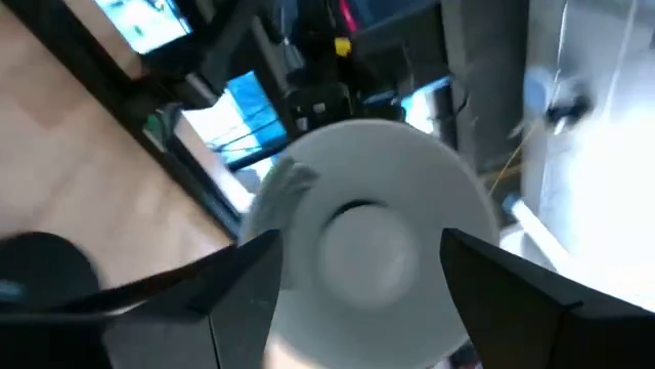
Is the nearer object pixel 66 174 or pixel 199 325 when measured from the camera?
pixel 199 325

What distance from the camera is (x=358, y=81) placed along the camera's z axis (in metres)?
0.38

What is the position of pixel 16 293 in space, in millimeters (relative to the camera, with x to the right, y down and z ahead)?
(-266, 89, 277)

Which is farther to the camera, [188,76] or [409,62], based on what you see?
[188,76]

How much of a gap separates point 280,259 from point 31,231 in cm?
33.6

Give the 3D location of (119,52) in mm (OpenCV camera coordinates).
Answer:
(-351, -219, 539)

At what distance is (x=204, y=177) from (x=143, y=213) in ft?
0.58

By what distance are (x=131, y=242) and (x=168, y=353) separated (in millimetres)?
444

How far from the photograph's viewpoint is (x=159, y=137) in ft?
1.71

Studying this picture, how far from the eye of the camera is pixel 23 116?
1.125 ft

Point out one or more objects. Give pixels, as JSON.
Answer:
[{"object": "round pale form", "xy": [358, 251]}]

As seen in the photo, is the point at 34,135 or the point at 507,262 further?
the point at 34,135

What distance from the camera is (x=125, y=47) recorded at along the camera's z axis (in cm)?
56.2

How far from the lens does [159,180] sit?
52.1 centimetres

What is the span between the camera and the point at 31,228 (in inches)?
12.13

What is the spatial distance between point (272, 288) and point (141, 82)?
1.609ft

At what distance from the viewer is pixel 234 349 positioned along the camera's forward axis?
2.71 inches

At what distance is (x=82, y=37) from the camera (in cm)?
44.1
